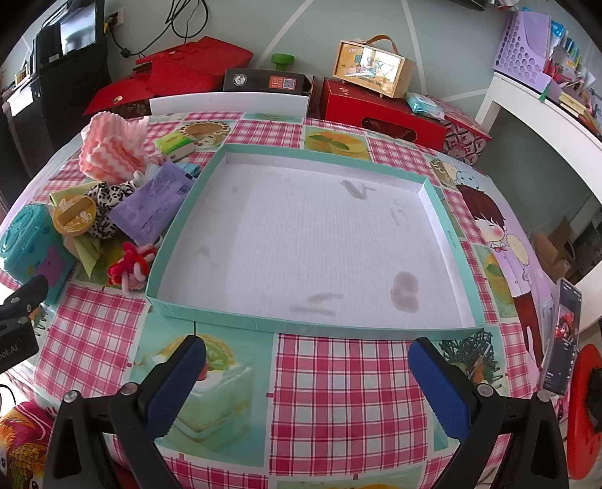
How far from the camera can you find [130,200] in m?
0.201

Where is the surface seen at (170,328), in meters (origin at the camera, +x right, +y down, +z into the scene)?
(-0.105, 0.065, 0.166)

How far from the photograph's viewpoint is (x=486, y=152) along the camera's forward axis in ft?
2.399

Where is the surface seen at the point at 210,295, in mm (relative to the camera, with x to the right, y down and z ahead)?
(-75, 41, 188)

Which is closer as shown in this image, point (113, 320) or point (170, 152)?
point (113, 320)

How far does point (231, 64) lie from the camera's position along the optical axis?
1.567ft

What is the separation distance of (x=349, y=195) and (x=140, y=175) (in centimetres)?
26.0

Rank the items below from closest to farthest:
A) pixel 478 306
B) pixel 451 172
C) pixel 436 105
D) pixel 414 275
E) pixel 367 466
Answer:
pixel 367 466 < pixel 478 306 < pixel 414 275 < pixel 451 172 < pixel 436 105

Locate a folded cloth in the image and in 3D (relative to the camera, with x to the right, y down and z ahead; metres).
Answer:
(111,149), at (-0.225, -0.119, 0.209)

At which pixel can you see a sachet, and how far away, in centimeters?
[150, 209], 21.0 centimeters

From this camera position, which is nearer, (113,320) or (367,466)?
(367,466)

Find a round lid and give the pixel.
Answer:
[73,217]

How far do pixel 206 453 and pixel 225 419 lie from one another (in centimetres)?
3.1

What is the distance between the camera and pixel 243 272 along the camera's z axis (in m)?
0.205

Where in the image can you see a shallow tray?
(451, 233)

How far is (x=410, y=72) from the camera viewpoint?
497mm

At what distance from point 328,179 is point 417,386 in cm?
25.6

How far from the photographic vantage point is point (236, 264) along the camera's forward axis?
0.687ft

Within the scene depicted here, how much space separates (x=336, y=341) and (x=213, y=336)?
96 millimetres

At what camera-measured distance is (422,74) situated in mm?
588

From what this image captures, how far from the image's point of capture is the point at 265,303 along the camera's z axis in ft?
0.622

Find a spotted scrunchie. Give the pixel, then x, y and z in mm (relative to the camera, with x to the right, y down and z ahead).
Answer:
[107,197], at (-204, -55, 194)
